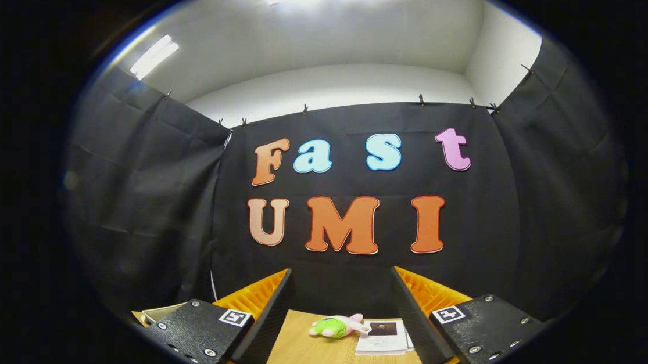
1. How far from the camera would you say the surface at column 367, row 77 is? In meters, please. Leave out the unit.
2.370
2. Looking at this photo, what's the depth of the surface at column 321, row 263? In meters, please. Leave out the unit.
0.870
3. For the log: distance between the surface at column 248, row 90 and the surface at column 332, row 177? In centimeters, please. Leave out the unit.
300.1
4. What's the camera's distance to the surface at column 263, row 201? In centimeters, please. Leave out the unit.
113.0
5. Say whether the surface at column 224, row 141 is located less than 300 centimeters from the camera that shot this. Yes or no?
yes
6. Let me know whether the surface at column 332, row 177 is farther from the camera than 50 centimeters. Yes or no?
yes
